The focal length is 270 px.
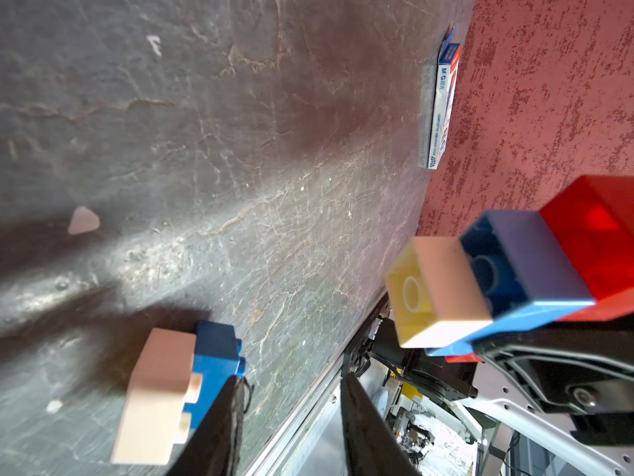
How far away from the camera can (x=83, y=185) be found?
0.077 metres

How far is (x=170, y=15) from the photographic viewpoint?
0.086m

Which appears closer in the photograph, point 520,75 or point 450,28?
point 450,28

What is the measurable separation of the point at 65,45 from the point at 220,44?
0.178ft

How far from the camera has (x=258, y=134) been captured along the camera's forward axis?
135 mm

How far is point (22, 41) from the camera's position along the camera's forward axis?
0.059 metres

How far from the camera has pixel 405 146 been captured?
0.368m

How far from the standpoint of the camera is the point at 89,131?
0.075 m

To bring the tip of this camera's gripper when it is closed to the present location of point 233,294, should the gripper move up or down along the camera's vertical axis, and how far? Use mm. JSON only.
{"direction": "up", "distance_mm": 19}

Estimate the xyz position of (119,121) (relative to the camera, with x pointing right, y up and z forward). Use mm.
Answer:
(-65, 35, 81)

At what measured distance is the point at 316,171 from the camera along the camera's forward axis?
7.65 inches

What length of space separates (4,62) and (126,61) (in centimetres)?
2.9

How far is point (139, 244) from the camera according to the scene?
0.320ft

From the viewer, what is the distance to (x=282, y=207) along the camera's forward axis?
0.172 meters

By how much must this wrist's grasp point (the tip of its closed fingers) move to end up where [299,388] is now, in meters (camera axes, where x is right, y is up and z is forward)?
(-0.011, -0.101, 0.191)

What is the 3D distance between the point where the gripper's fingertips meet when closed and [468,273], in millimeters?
74

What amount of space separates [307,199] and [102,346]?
14.1 centimetres

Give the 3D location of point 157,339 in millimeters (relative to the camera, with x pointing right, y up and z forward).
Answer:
(-67, -40, 106)

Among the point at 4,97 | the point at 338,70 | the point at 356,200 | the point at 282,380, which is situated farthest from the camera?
the point at 356,200

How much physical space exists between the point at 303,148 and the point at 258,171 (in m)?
0.043

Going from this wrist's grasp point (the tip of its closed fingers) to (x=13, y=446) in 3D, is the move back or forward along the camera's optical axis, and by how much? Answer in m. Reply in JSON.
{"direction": "back", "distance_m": 0.017}

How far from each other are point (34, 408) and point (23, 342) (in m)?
0.025

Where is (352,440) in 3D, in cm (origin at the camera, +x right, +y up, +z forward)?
(1.0, -5.4, 7.8)

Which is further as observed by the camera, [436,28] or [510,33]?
[510,33]

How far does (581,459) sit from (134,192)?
1.707 feet

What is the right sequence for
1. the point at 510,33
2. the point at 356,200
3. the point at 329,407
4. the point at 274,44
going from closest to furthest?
the point at 274,44, the point at 356,200, the point at 329,407, the point at 510,33

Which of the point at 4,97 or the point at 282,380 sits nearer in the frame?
the point at 4,97
